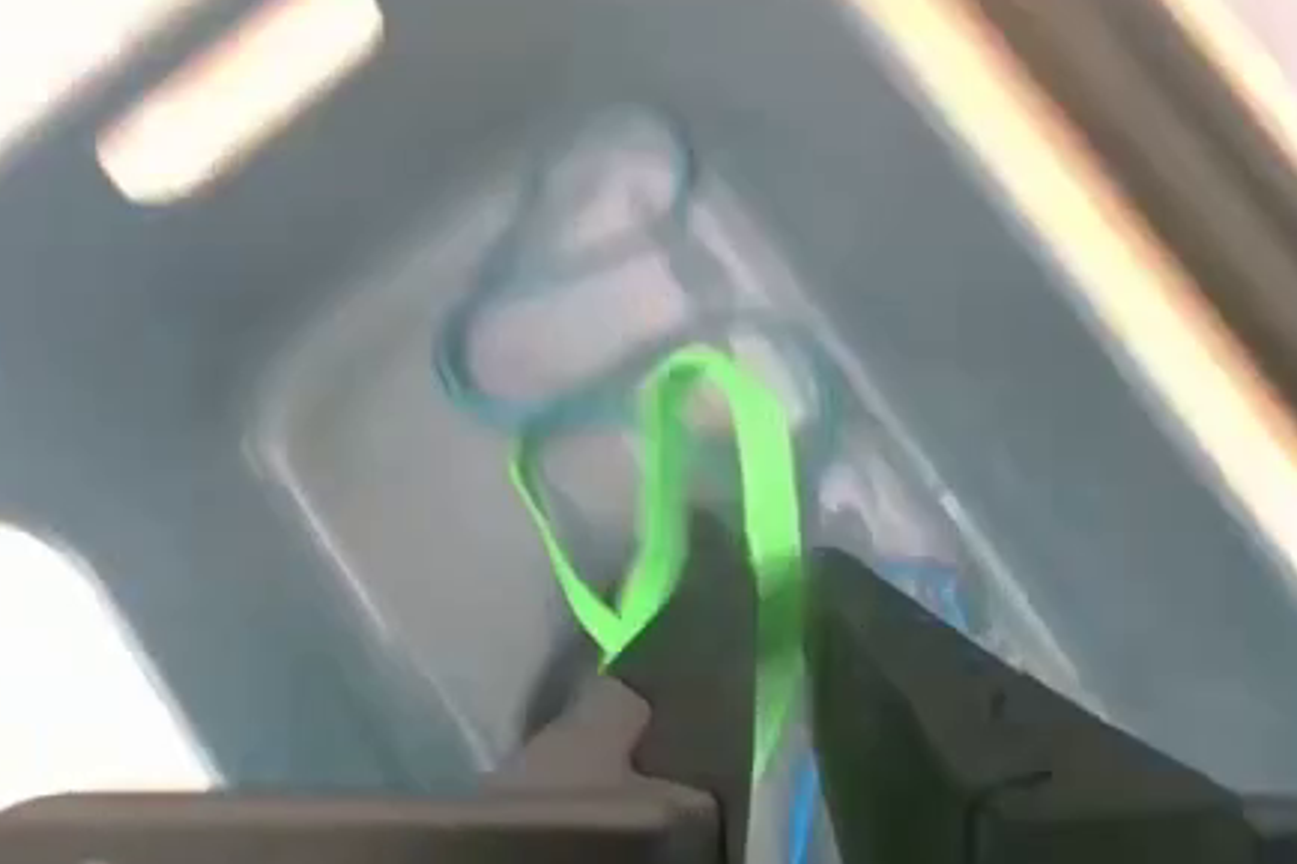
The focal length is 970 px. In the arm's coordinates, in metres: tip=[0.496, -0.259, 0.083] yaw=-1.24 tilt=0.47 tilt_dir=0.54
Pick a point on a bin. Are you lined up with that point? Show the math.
Bin: at (70, 423)
Spot straight below the gripper: (765, 584)
Error right in the picture ~ -0.112 m
Error up in the picture ~ 0.026 m
Picture right, in the arm's axes = (cos(yaw), sin(yaw)) = (cos(-1.24), sin(-1.24)) = (0.325, -0.946)
Picture up, in the arm's axes = (-sin(yaw), cos(yaw)) = (0.946, 0.325)
Move = error right * picture right + error up * picture up = -0.112 * (0.325, -0.946) + 0.026 * (0.946, 0.325) = (-0.012, 0.114) m
Target = tip + move = (0.496, -0.259) + (-0.012, 0.114) = (0.484, -0.145) m
Length of the move = sqrt((-0.012)**2 + 0.114**2) = 0.115 m
Lined up (within 0.02 m)? 0.115 >= 0.02, so no
